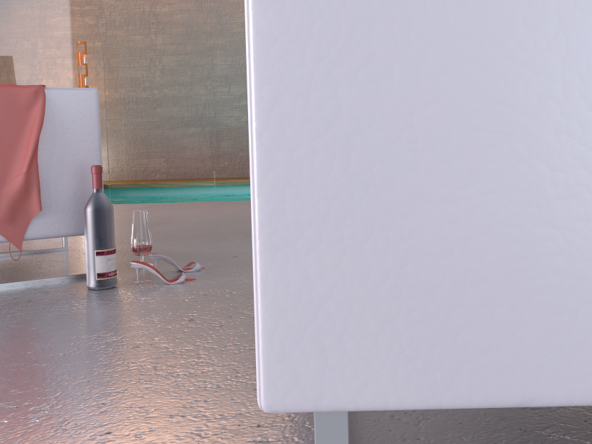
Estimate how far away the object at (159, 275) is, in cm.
231.8
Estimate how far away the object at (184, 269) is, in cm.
251.3
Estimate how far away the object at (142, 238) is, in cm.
266.7
